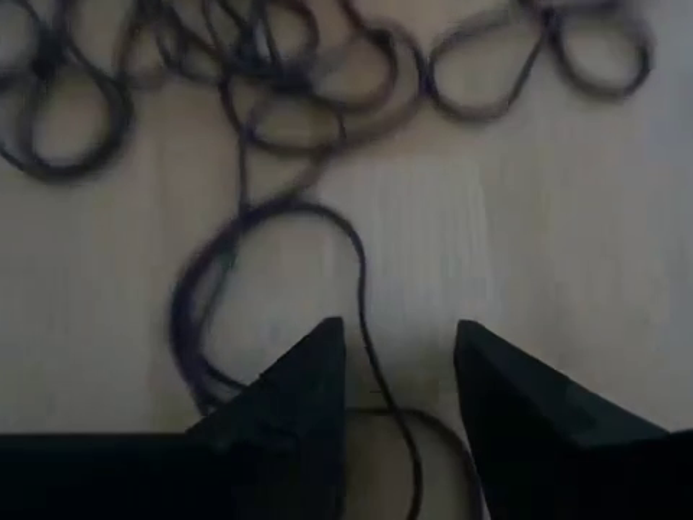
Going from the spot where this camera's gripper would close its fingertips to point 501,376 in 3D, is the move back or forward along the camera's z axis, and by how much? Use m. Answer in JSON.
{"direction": "back", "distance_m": 0.035}

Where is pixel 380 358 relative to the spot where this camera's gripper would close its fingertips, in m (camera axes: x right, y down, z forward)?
(-0.004, 0.004, 0.001)

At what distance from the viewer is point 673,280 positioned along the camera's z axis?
0.12m

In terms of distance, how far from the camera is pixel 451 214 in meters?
0.12

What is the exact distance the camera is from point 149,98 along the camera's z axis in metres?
0.13

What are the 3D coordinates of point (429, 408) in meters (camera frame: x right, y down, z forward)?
(0.019, 0.034, 0.107)

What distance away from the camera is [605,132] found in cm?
12.7

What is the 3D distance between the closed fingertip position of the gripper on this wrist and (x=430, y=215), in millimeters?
34

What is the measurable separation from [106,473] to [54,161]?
0.373ft

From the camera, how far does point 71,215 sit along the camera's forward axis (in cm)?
11.9

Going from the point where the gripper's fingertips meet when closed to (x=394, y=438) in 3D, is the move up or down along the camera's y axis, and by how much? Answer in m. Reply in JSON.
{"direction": "down", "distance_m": 0.021}

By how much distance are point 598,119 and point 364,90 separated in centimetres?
6.5

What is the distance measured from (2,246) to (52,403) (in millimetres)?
42

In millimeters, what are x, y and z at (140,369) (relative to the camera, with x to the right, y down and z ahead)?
(-48, 25, 109)

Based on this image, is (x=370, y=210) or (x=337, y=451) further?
(x=370, y=210)

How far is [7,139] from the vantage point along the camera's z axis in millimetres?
125

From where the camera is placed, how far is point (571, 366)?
11.0 cm

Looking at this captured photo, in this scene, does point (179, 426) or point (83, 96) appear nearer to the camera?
point (179, 426)

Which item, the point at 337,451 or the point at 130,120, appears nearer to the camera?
the point at 337,451

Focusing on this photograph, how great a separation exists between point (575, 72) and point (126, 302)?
13.6 centimetres

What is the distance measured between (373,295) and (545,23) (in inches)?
3.81

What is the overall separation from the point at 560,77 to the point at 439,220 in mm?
57

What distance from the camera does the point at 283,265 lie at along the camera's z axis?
4.59 inches

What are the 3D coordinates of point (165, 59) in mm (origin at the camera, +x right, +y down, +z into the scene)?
(-51, -56, 132)

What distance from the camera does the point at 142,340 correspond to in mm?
111
